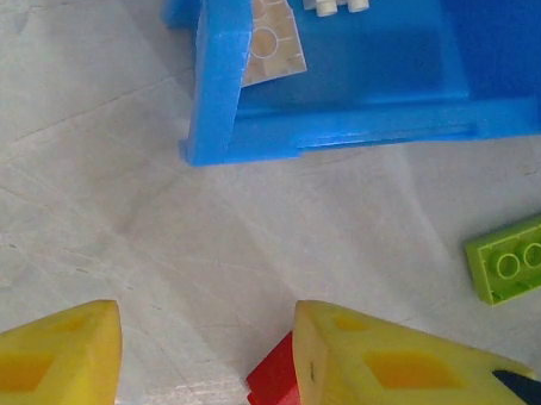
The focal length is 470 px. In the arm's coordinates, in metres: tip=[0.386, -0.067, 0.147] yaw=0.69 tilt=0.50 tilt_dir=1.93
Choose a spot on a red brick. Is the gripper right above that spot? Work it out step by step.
Red brick: at (275, 386)
Where the gripper would land: (157, 229)
Error right in the image ≈ 0.049 m
Error up in the image ≈ -0.069 m
Image right, in the arm's axes = (cos(yaw), sin(yaw)) = (cos(0.69), sin(0.69)) = (0.771, 0.637)
Image up, in the arm's axes = (-sin(yaw), cos(yaw)) = (-0.637, 0.771)
Move = error right × image right + error up × image up = 0.049 × (0.771, 0.637) + (-0.069) × (-0.637, 0.771) = (0.082, -0.022) m
New position = tip + move = (0.386, -0.067) + (0.082, -0.022) = (0.468, -0.089) m
Length of the move = √(0.082² + (-0.022)²) = 0.085 m
Lined up (within 0.02 m)? 0.085 ≥ 0.02, so no
